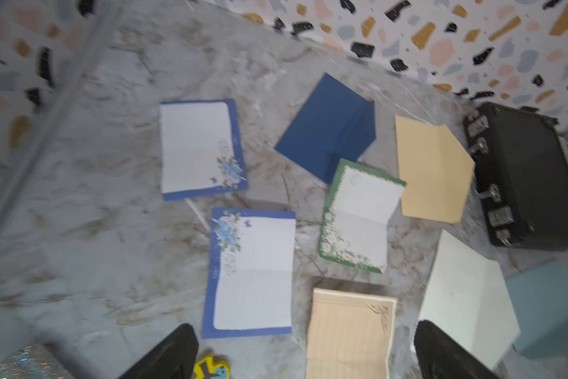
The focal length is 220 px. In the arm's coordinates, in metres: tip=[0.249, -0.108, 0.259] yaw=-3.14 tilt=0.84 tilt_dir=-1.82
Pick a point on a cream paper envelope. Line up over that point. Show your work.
Cream paper envelope: at (350, 333)
Spot straight below the gripper: (260, 303)
Gap right in the image ≈ 0.138 m
Gap up in the image ≈ -0.043 m
Image right, in the arm's axes = (cos(yaw), sin(yaw)) = (cos(-3.14), sin(-3.14)) = (-1.000, -0.002)
Image up, in the arm's axes = (-sin(yaw), cos(yaw)) = (0.002, -1.000)
Move = gap right × image right + gap up × image up = 0.138 × (-1.000, -0.002) + (-0.043) × (0.002, -1.000) = (-0.138, 0.043) m
Goal = tip + move = (0.249, -0.108) + (-0.138, 0.043) = (0.111, -0.065) m
Length of the move = √((-0.138)² + 0.043²) = 0.145 m
Lined up before moving (within 0.02 m)? 0.145 ≥ 0.02, so no
